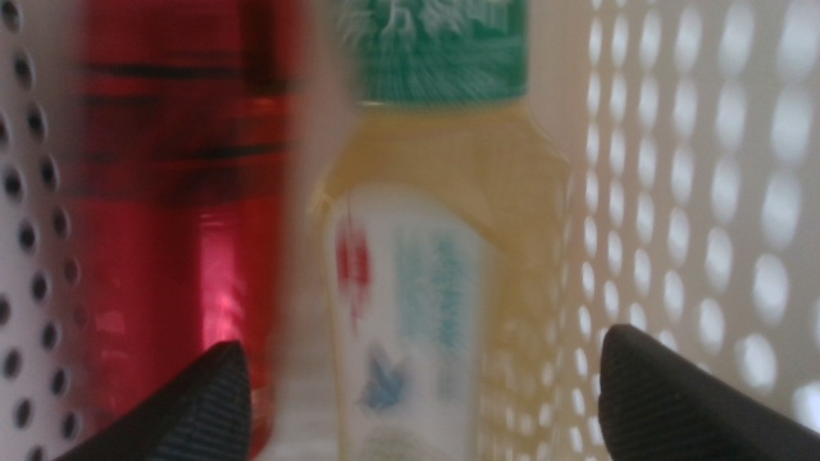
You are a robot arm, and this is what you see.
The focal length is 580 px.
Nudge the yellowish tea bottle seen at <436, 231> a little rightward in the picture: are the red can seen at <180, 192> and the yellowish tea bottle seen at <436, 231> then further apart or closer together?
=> further apart
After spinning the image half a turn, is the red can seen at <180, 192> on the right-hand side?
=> yes
